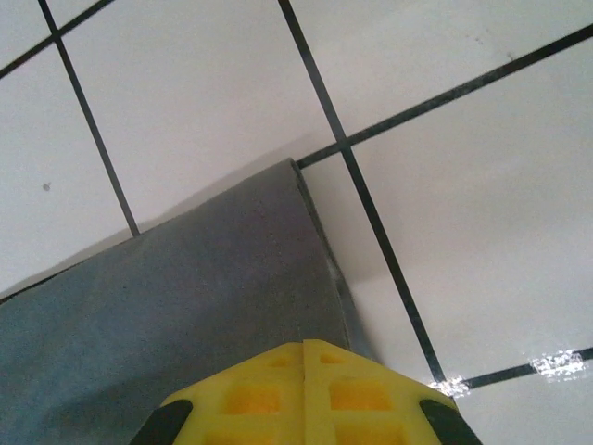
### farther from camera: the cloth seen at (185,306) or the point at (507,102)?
The cloth seen at (185,306) lies farther out.

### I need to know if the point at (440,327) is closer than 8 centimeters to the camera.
No.

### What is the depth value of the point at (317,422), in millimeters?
Somewhere near 57 millimeters.

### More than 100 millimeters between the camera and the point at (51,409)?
Yes.

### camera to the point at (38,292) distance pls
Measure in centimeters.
Estimated at 17.9 centimeters.

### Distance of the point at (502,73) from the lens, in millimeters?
123 millimeters or so.

